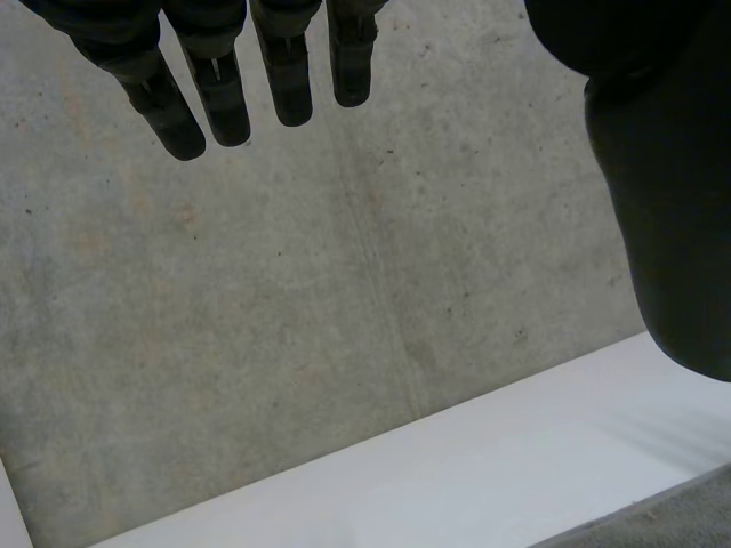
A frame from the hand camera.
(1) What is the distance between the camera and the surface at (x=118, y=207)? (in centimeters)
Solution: 62.6 cm
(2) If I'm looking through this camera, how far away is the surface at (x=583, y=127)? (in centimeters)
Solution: 77.8 cm
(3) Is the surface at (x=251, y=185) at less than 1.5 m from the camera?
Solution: Yes
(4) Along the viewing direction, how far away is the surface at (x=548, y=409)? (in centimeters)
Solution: 62.8 cm
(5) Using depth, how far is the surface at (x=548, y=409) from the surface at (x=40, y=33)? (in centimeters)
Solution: 87.0 cm
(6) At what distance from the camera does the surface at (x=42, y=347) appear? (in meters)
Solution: 0.609 m
